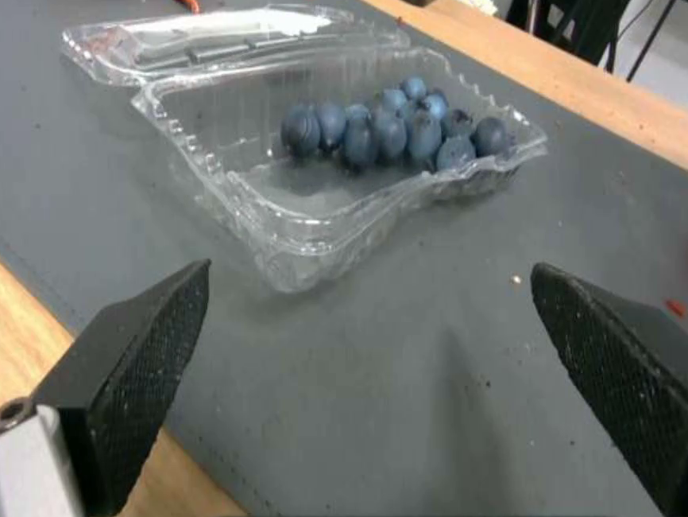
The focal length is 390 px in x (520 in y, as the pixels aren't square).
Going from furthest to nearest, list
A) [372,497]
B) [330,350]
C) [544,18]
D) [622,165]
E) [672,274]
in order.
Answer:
[544,18] > [622,165] > [672,274] > [330,350] > [372,497]

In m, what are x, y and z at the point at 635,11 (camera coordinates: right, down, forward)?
(1.480, -0.940, 1.952)

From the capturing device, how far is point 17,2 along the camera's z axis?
8.84 inches

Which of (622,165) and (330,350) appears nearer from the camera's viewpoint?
(330,350)

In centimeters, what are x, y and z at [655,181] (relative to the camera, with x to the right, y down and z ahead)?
(25.3, -4.7, 31.4)

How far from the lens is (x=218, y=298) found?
0.133 m

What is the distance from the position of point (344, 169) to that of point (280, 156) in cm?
3.4

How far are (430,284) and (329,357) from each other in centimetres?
5.8

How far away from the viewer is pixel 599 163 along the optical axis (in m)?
0.307

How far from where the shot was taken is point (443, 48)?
0.396m

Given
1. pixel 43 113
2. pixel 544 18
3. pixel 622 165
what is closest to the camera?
pixel 43 113

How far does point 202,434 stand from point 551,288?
0.101 meters

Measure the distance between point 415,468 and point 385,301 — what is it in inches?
2.04

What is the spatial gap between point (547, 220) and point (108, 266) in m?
0.224

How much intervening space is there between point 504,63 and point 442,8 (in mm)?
139

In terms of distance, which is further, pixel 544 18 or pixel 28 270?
pixel 544 18

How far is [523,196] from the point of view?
0.783ft

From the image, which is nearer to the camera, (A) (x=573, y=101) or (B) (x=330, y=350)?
(B) (x=330, y=350)

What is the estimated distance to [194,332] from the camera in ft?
0.352

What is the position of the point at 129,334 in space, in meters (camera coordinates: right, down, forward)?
(-0.046, 0.012, 0.081)

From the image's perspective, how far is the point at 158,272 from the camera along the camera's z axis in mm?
133

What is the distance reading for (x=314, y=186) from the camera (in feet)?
0.614

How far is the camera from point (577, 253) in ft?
0.703
